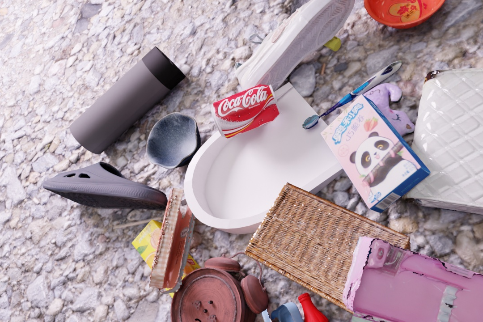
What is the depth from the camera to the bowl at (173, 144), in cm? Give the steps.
Opposite edges: (172, 112), (172, 169)
Actual span across the view ~ 10.4 cm
Apparent span = 169 - 112 = 57 px
Focal length ~ 410 px
Distance = focal length * actual span / apparent span = 410 * 10.4 / 57 = 74.8 cm
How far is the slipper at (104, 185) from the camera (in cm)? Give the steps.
Opposite edges: (44, 188), (160, 191)
Actual span across the view ~ 21.8 cm
Apparent span = sqrt((160 - 44)**2 + (191 - 188)**2) = 116 px
Distance = focal length * actual span / apparent span = 410 * 21.8 / 116 = 77.1 cm
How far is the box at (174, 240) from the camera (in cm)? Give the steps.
Opposite edges: (182, 189), (159, 289)
Actual span across the view ~ 16.6 cm
Apparent span = sqrt((182 - 159)**2 + (289 - 189)**2) = 103 px
Distance = focal length * actual span / apparent span = 410 * 16.6 / 103 = 66.1 cm
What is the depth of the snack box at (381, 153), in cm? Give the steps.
Opposite edges: (340, 113), (405, 194)
Actual span across the view ~ 14.6 cm
Apparent span = sqrt((405 - 340)**2 + (194 - 113)**2) = 104 px
Distance = focal length * actual span / apparent span = 410 * 14.6 / 104 = 57.6 cm
